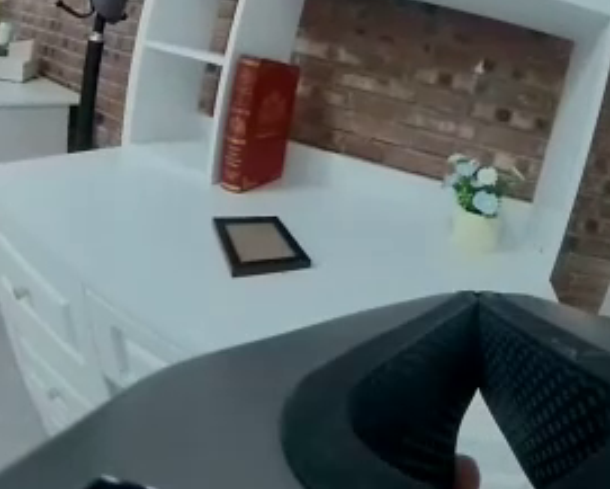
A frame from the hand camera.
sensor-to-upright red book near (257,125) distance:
0.71 meters
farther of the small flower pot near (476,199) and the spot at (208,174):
The spot at (208,174)
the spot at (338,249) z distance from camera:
0.59 meters
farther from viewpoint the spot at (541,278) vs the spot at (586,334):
The spot at (541,278)
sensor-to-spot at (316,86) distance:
0.89 meters
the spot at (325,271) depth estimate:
0.53 meters
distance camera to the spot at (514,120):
0.68 meters
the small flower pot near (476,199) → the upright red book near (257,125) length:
0.46 meters
